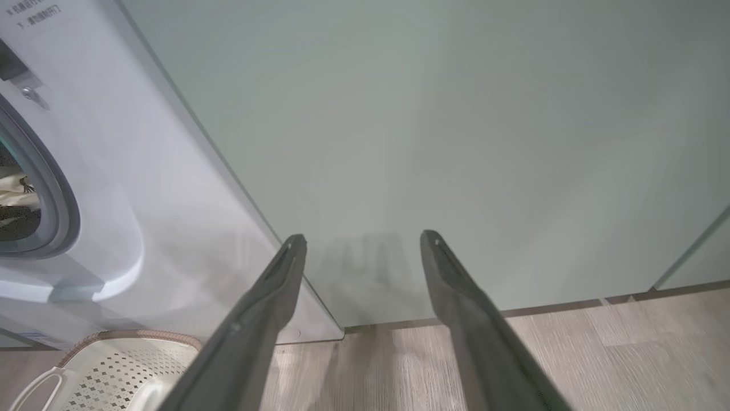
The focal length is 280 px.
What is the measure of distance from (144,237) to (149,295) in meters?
0.13

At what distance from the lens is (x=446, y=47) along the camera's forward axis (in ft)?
0.47

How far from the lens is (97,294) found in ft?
1.12

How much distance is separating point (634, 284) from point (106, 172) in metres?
0.57

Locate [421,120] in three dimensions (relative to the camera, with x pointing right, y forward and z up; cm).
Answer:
(3.6, 17.2, 5.3)

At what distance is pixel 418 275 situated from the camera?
303mm

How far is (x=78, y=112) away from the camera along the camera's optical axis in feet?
0.53

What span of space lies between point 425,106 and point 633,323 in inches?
19.60

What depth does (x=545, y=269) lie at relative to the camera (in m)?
0.30

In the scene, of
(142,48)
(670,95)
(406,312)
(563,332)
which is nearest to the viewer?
(142,48)

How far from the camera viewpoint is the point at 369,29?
13.6cm

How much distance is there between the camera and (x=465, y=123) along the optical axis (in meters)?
0.17

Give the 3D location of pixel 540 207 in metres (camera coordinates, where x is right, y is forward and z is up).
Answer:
(0.147, 0.230, -0.001)

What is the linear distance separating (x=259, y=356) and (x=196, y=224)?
8.25 inches

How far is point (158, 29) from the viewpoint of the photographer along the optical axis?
13.3 centimetres

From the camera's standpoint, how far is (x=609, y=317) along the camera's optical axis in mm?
413

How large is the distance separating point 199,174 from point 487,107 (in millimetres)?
200

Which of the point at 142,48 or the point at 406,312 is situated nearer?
the point at 142,48

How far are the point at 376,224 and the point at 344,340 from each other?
1.028 ft

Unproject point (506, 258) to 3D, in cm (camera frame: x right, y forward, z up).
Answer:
(14.5, 28.3, -5.4)

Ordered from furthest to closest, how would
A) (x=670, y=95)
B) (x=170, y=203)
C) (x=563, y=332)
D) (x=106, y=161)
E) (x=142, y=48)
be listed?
(x=563, y=332) > (x=170, y=203) > (x=106, y=161) > (x=670, y=95) > (x=142, y=48)

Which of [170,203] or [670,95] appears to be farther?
[170,203]

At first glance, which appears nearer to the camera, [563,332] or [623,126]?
[623,126]
